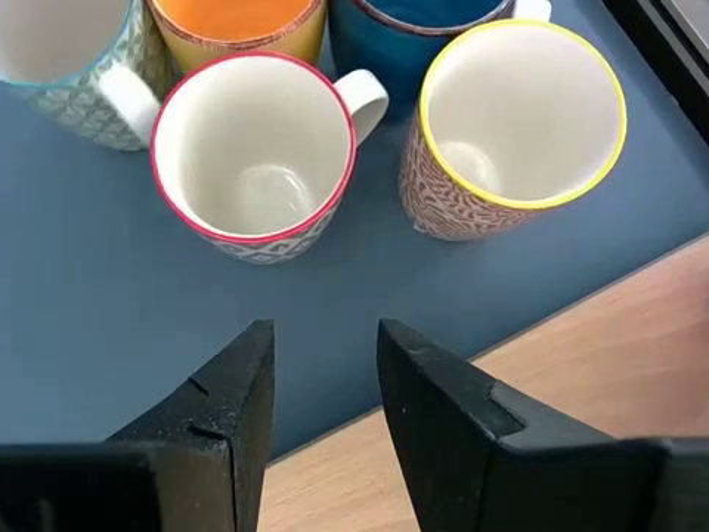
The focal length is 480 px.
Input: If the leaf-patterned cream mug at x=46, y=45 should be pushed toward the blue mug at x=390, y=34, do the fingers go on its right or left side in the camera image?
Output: left
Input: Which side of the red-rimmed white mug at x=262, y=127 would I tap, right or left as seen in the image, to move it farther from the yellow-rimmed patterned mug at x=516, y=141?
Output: right
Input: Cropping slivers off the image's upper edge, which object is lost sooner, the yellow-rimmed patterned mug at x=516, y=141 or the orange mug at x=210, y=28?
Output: the orange mug
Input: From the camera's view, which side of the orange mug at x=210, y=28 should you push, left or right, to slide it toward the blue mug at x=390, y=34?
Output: left
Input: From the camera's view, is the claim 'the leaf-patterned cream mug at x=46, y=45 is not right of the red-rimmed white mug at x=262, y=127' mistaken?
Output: no
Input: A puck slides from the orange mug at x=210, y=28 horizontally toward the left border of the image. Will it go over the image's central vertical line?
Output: no
